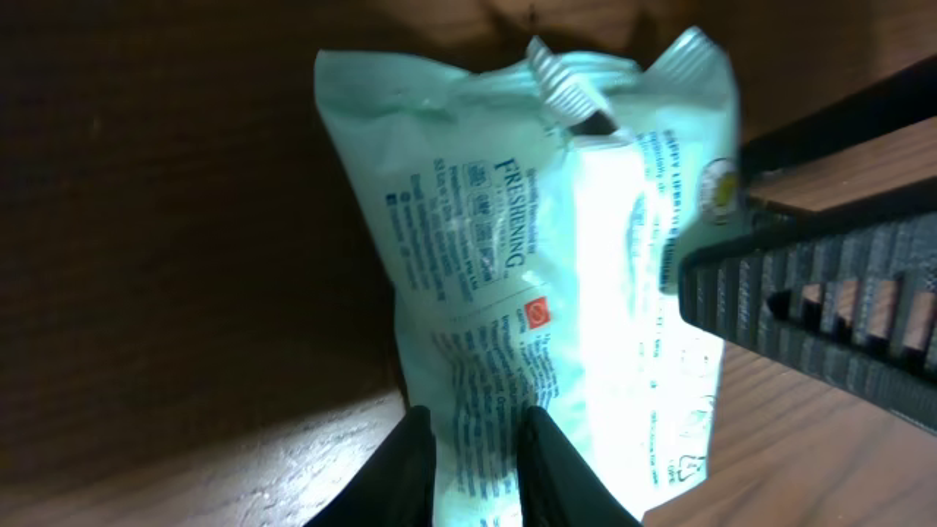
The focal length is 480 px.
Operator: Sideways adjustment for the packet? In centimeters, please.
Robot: 1.2 to the right
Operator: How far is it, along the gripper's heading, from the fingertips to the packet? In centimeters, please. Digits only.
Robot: 0.7
